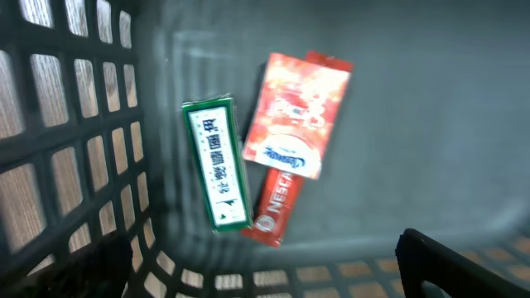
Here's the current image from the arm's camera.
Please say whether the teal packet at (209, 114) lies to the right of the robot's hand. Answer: No
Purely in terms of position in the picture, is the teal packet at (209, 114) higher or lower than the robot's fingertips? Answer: Higher
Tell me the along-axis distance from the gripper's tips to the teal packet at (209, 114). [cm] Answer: 9.6 centimetres
